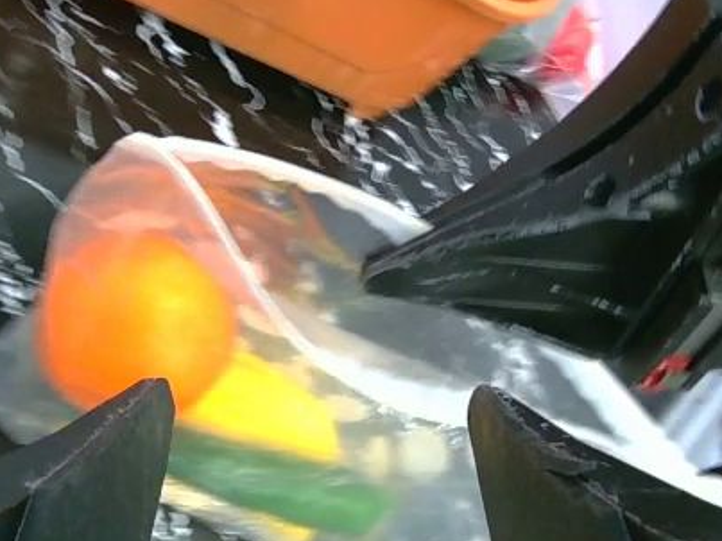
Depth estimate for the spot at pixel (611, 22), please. 74.1 centimeters
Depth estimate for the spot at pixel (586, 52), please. 71.5 centimeters
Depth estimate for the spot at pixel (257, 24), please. 48.6 centimeters
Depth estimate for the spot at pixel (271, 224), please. 20.7 centimeters
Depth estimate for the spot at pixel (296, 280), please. 22.6 centimeters
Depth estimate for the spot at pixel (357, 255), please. 21.9 centimeters
